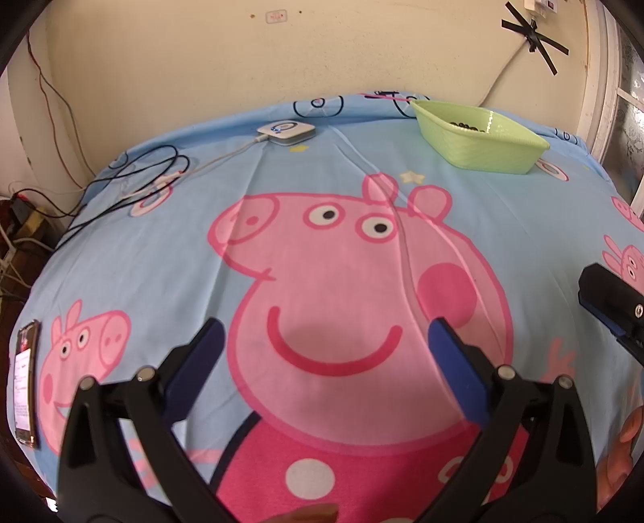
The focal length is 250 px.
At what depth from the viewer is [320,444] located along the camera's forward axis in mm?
92

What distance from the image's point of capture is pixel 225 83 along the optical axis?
0.321 meters

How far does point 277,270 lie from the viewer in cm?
16.6

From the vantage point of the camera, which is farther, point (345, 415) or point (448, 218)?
point (448, 218)

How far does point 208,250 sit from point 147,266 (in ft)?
0.211

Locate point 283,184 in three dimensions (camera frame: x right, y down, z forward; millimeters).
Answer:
(-41, -73, 241)

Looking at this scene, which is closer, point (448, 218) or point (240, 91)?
point (448, 218)

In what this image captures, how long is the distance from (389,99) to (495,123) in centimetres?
18.3

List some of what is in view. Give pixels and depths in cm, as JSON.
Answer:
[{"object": "bed sheet", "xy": [201, 241], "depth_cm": 19.3}, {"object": "green basket", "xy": [483, 155], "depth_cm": 22.0}]

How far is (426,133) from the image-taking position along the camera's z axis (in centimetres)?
28.1

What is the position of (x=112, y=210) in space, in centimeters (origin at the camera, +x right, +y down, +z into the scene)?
(-30.8, -6.7, 25.9)

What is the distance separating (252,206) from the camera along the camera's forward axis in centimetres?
21.9

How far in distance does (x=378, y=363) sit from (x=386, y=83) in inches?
16.72

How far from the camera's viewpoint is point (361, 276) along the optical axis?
0.513 feet

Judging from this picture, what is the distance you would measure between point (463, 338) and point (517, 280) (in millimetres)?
69

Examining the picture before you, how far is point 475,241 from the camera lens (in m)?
0.166

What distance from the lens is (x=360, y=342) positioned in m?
0.126
